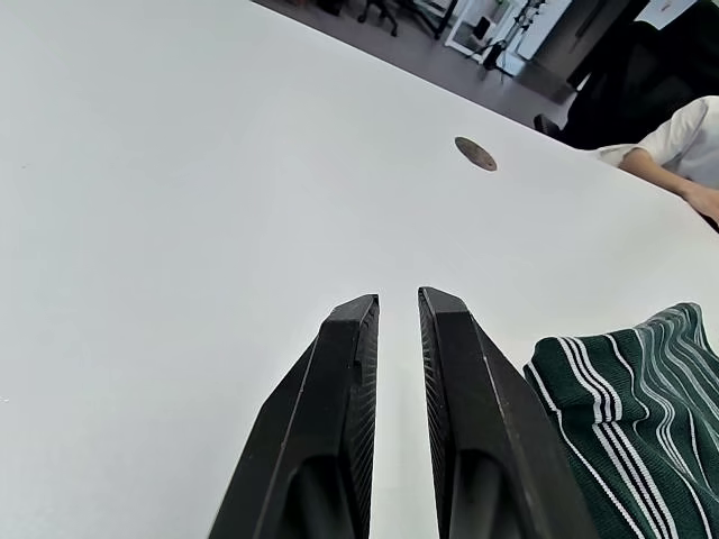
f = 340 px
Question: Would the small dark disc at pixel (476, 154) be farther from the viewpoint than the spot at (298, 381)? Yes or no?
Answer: Yes.

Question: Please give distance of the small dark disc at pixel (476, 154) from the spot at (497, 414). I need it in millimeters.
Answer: 402 millimeters.

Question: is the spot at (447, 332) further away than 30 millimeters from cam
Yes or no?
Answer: Yes.

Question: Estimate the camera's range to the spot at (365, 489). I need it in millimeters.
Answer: 67 millimeters.

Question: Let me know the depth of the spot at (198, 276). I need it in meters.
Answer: 0.160 meters.

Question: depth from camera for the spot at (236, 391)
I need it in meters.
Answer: 0.136 meters.

